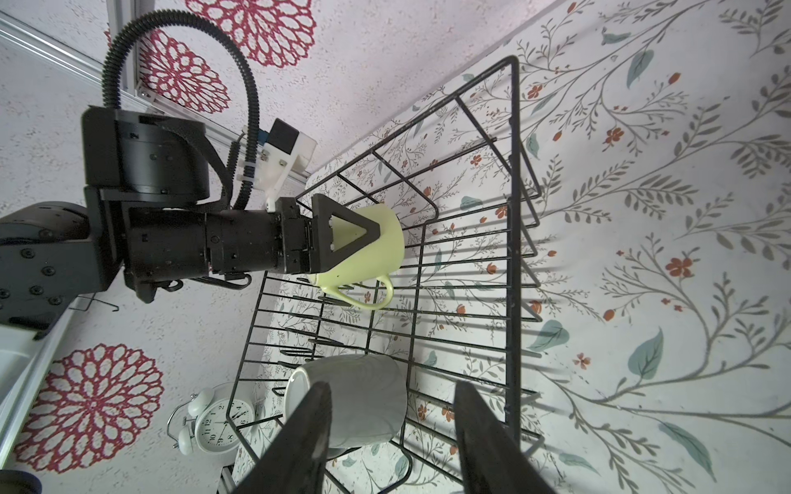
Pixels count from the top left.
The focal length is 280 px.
[request] Tell the distance of the fingers tips to the yellow-green mug at (377, 259).
(1) 37.0cm
(2) 5.3cm
(3) 19.3cm
(4) 10.1cm
[reply] 3
[request] How far do I need to slide sideways to line up with the dish rack at (319, 340)?
(1) left 12.5cm
(2) right 12.5cm
[reply] 1
[request] how far forward must the claw go to be level with the dish rack at (319, 340)
(1) 61.9cm
(2) 28.4cm
[reply] 2
